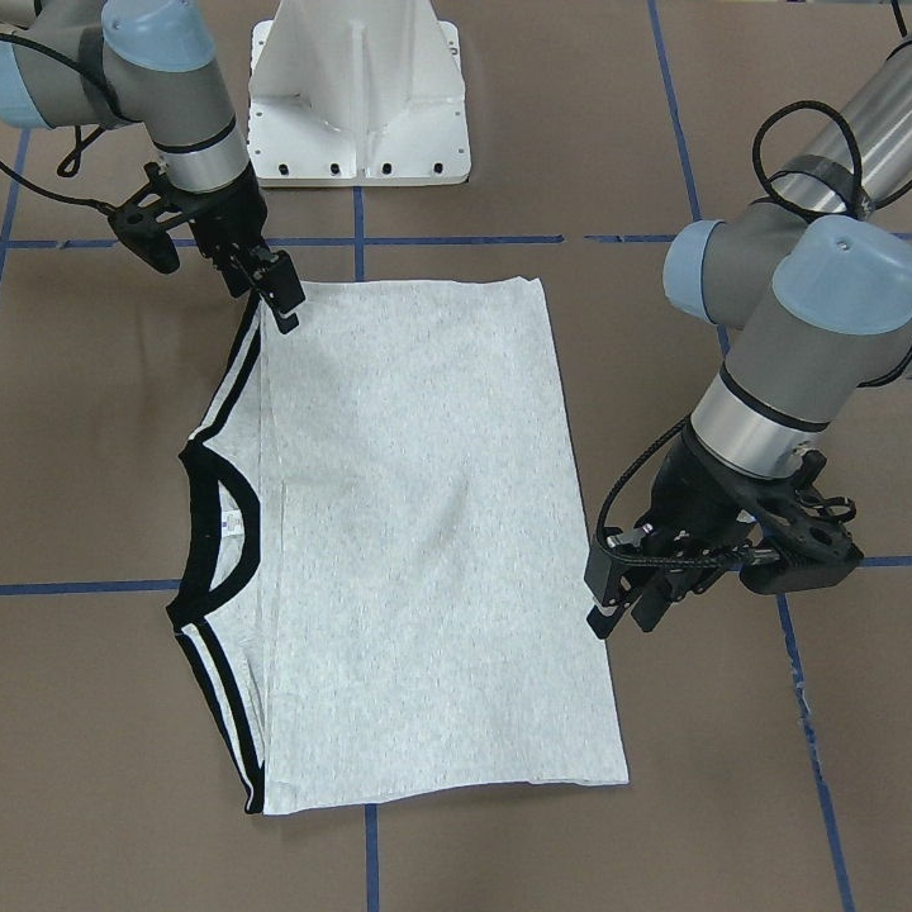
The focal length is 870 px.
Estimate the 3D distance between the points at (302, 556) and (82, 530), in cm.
21.5
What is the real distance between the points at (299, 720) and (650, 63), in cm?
92.3
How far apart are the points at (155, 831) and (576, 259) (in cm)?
72.9
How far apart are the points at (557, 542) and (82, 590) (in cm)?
45.2
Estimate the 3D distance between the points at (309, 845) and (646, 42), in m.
1.047
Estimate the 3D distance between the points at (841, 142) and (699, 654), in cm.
45.3
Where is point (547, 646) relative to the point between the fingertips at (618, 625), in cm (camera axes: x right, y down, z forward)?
-3.9, 4.2, 11.8
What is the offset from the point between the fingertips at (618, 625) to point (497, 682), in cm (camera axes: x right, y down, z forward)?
-8.7, 6.8, 9.5
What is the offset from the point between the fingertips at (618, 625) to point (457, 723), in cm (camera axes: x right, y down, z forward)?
-12.3, 9.9, 7.4
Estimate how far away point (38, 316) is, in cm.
93.6
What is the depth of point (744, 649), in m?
0.819
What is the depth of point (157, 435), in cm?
88.4
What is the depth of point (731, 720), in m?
0.791
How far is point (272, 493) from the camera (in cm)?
86.1
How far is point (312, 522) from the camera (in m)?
0.846
